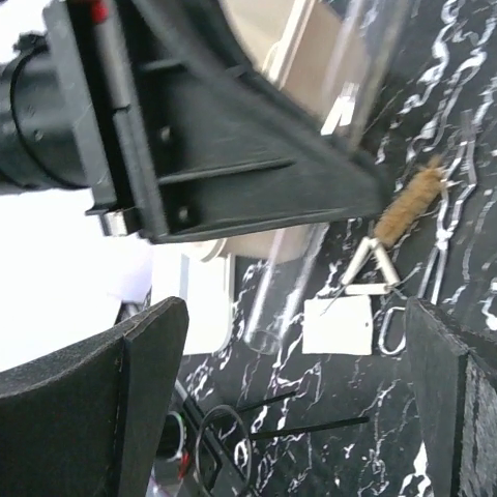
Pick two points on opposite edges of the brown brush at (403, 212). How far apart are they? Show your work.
True size ≈ 8.9 cm
Edges: (380, 241), (440, 168)
Size in pixels = √((440 - 380)² + (241 - 168)²) = 94 px
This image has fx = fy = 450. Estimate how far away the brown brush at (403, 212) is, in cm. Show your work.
Depth = focal length · true size / size in pixels = 450 · 8.9 / 94 = 42.6 cm
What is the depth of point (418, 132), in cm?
45.6
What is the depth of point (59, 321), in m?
0.797
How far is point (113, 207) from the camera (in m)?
0.161
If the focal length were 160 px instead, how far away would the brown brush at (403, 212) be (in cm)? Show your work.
Depth = focal length · true size / size in pixels = 160 · 8.9 / 94 = 15.1 cm
